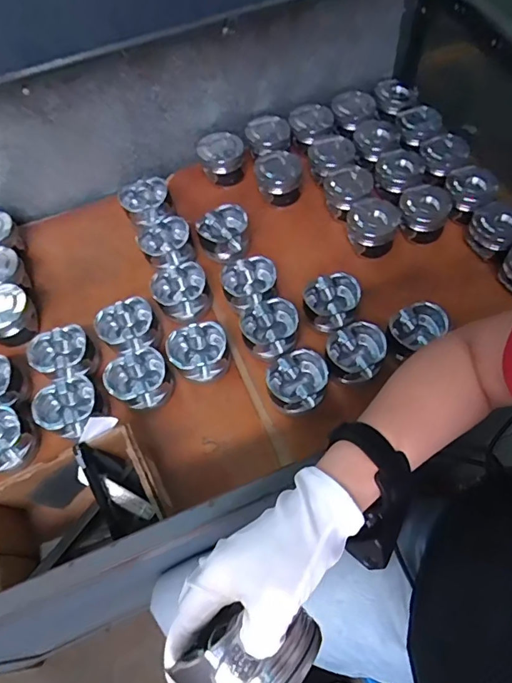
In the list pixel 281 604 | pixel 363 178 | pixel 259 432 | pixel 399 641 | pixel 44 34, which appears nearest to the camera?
pixel 281 604

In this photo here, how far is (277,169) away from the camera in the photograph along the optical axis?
2.711ft

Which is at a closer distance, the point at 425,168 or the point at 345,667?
the point at 345,667

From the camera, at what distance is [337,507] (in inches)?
10.98

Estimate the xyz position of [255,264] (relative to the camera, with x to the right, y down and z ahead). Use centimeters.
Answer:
(0.2, -11.4, 73.3)

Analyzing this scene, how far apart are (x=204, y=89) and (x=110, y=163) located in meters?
0.208

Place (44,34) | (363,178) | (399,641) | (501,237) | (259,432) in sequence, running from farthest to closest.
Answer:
(44,34) → (363,178) → (501,237) → (259,432) → (399,641)

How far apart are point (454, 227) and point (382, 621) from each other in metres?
0.632

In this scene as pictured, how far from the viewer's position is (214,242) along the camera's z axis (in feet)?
2.507

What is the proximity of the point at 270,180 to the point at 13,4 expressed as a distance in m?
1.002

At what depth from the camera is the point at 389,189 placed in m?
0.814

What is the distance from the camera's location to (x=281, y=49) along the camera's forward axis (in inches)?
33.30

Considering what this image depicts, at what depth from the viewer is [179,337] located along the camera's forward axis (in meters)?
0.679

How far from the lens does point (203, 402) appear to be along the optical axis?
0.659 metres

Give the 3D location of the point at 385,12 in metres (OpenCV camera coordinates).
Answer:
(0.222, -0.541, 0.822)

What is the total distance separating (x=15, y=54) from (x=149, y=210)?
917mm

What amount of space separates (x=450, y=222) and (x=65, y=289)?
66.5 centimetres

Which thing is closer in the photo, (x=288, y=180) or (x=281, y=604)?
(x=281, y=604)

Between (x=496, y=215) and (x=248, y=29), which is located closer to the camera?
(x=496, y=215)

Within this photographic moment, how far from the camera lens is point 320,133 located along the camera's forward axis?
885mm

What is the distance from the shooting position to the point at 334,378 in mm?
662

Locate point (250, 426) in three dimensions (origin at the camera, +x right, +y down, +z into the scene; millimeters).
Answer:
(-6, 124, 633)

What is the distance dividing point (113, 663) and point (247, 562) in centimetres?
80.3
